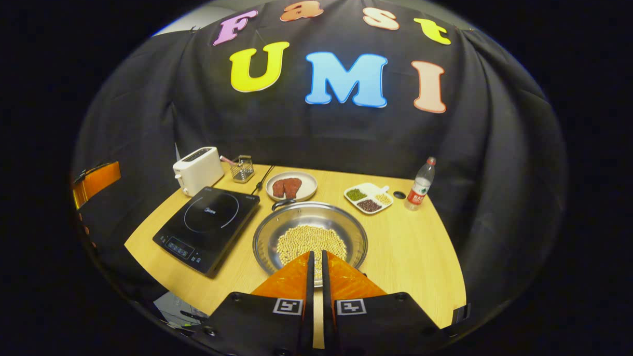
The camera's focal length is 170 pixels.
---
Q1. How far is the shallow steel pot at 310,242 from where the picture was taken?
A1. Depth: 0.419 m.

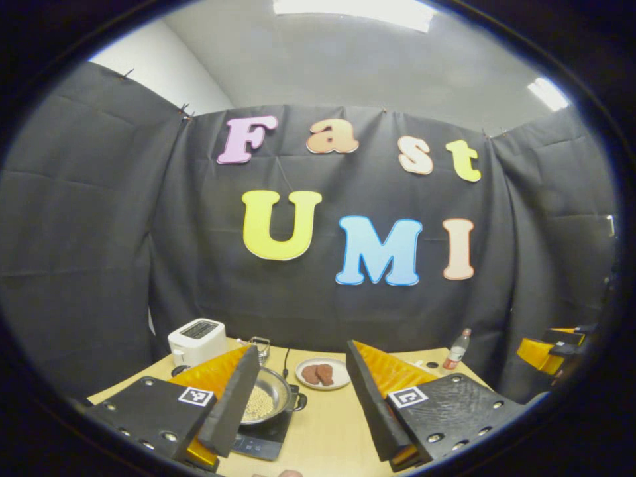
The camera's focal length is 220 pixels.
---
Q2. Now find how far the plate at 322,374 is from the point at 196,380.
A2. Best guess: 0.694 m.

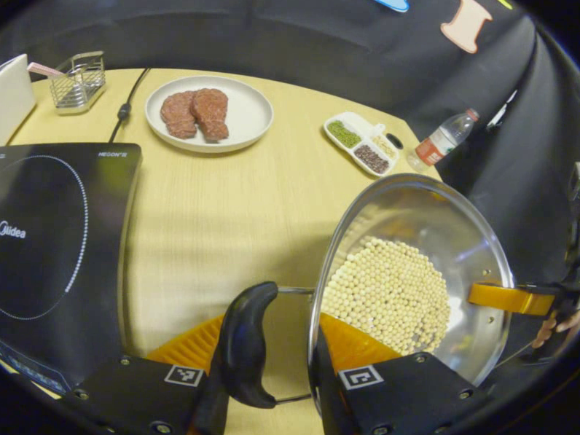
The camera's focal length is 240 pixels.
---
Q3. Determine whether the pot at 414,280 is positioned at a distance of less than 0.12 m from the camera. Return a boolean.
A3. False

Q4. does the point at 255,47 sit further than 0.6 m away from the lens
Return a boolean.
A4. False

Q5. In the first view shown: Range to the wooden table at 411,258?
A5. 0.343 m or so.

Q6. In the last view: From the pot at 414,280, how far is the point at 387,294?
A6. Roughly 0.045 m in a straight line.

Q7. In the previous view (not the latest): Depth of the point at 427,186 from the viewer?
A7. Close to 0.878 m.

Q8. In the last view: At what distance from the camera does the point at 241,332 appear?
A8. It's about 0.101 m away.

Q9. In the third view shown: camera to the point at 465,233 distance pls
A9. Maybe 0.223 m.

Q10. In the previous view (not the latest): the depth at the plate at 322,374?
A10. That's 0.592 m.

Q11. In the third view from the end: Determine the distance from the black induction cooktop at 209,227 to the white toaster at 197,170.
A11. Approximately 0.319 m.

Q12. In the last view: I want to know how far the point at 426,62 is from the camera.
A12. 0.373 m, roughly.

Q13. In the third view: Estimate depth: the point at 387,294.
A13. Around 0.208 m.

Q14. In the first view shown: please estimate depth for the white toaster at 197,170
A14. Roughly 0.551 m from the viewpoint.

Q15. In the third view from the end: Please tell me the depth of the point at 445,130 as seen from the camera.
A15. 0.594 m or so.

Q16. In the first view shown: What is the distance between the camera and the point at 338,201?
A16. Looks like 0.603 m.

